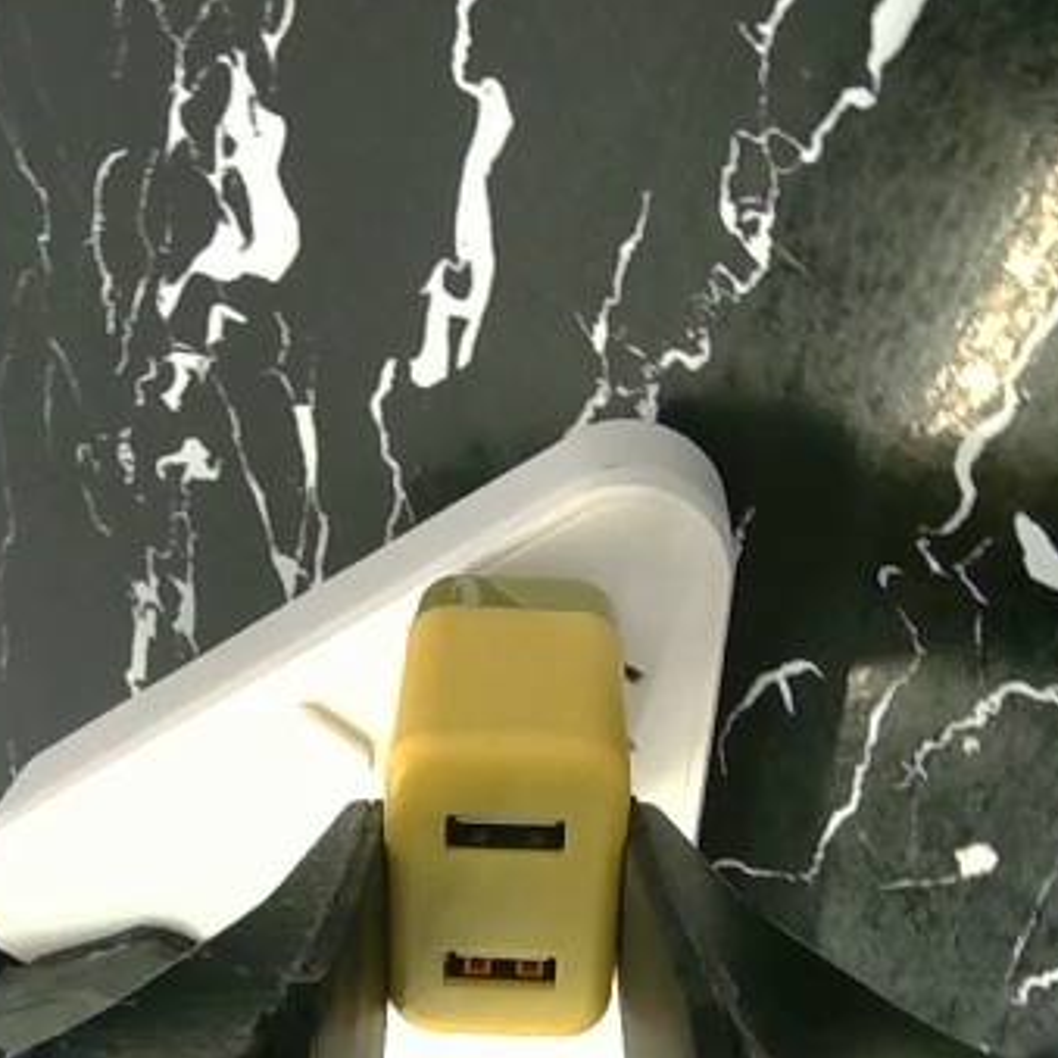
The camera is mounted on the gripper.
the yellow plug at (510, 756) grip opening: 2.5 cm.
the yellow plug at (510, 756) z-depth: 12.5 cm.
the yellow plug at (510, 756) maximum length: 5.5 cm.
